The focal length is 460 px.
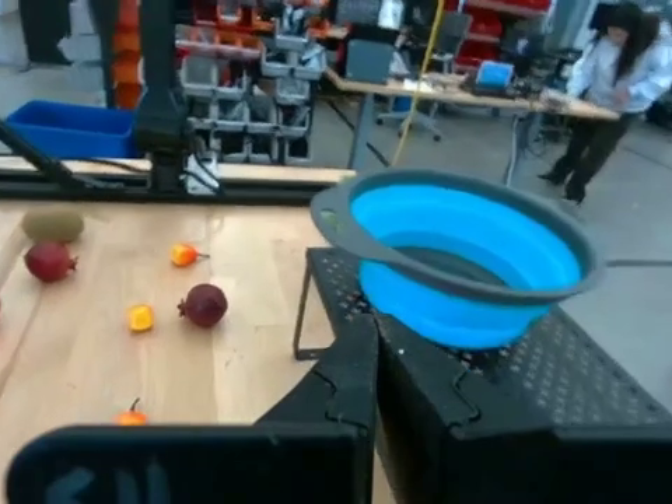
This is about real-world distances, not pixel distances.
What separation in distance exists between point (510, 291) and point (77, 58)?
2.93 meters

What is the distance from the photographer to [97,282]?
1.818ft

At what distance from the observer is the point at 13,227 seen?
624mm

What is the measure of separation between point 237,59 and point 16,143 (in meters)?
1.79

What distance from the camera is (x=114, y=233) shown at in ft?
2.14

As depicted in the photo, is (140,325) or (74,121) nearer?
(140,325)

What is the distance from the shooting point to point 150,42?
24.52 inches

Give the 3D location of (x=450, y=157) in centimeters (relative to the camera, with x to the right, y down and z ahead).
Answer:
(97.3, -80.5, 390.0)

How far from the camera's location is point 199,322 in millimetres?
504

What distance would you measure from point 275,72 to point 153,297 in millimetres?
1945

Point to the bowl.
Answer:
[465,266]

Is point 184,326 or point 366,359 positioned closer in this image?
point 366,359

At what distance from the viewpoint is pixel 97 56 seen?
2505 mm

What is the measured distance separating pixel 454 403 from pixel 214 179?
776mm

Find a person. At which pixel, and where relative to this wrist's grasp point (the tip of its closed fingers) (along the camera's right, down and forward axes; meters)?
(611, 77), offset (1.768, -1.145, 2.843)

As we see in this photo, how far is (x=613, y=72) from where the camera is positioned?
2944mm

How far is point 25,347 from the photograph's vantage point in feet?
1.47

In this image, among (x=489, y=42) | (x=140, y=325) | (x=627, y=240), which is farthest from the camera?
(x=489, y=42)

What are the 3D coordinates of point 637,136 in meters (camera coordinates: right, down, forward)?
(3.808, -1.457, 5.770)
